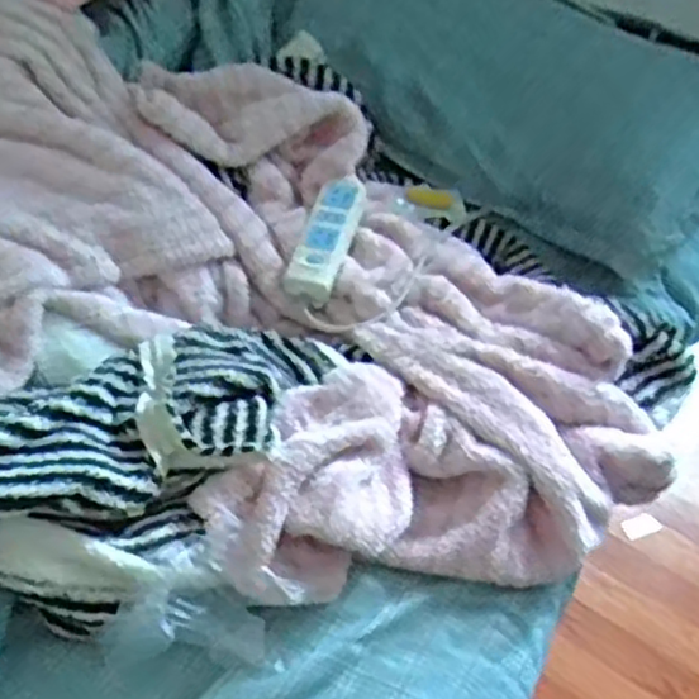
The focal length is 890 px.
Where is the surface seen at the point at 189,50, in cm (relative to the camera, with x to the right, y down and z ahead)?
(-20.5, -37.5, 116.9)

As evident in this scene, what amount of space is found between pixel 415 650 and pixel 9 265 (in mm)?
535

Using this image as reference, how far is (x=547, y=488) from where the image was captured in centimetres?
85.9

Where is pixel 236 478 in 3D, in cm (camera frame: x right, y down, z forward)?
(-10.5, 11.9, 80.9)

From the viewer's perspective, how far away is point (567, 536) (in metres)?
0.872

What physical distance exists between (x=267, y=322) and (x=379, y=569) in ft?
1.034

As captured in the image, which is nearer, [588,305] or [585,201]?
[588,305]

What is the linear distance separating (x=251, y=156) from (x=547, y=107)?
0.363 meters

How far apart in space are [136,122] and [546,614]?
675mm

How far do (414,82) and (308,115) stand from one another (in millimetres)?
169

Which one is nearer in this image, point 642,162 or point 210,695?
point 210,695

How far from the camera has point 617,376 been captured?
1021 mm

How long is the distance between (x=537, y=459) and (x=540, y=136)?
17.18 inches

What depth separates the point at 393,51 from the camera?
116.1cm

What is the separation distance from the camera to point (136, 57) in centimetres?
112.3

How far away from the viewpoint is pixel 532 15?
1171mm

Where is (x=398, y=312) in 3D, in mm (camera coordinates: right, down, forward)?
(52, -38, 983)

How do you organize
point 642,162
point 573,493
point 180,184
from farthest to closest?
point 642,162 > point 180,184 > point 573,493

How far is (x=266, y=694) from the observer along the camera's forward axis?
77.0 cm

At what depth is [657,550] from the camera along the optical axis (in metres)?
1.511

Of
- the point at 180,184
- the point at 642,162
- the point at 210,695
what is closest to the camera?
the point at 210,695

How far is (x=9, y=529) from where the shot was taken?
723mm
